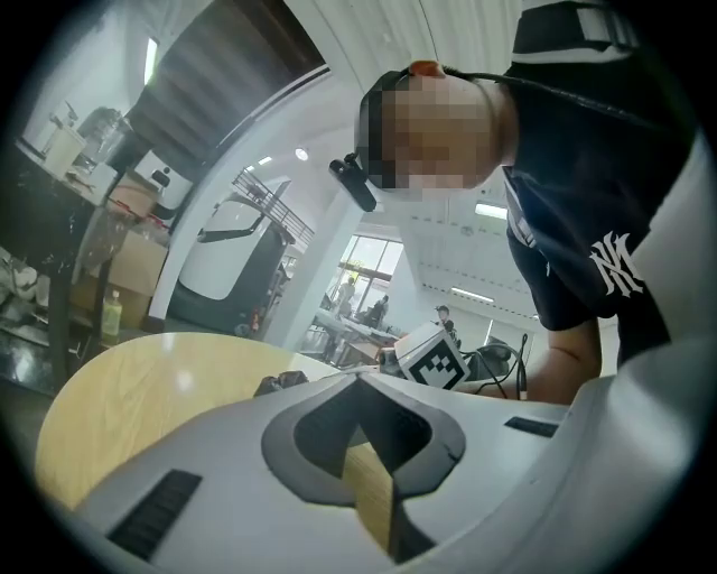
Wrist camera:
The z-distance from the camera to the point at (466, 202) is 1.989m.
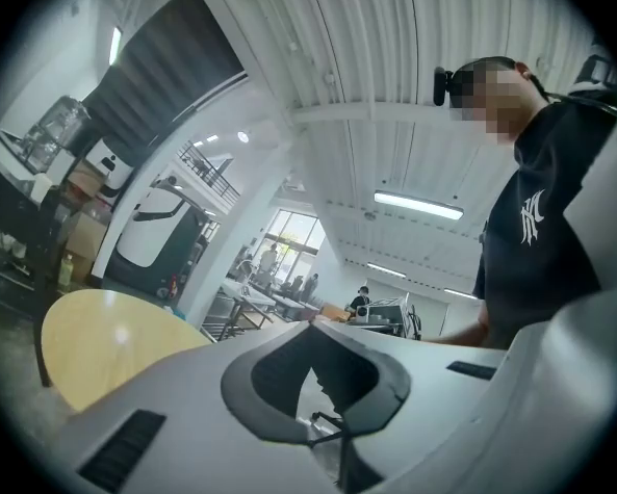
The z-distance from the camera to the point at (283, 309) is 2.604m.
